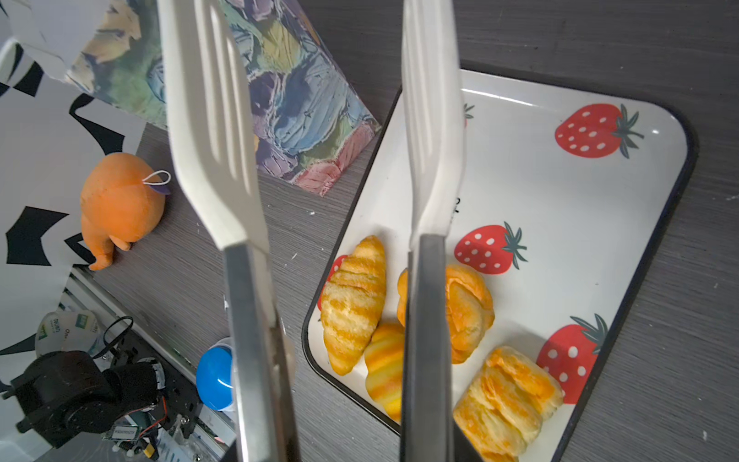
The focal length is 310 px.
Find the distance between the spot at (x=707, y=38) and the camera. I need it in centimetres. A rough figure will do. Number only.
28
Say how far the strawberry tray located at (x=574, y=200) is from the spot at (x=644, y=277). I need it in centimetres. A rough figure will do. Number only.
8
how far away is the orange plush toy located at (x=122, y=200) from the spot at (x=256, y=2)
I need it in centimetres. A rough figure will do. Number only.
37
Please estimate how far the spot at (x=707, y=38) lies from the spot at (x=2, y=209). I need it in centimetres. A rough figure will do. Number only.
91
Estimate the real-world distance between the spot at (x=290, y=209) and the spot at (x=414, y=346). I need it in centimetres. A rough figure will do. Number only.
37
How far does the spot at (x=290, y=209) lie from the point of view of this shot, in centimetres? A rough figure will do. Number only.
41
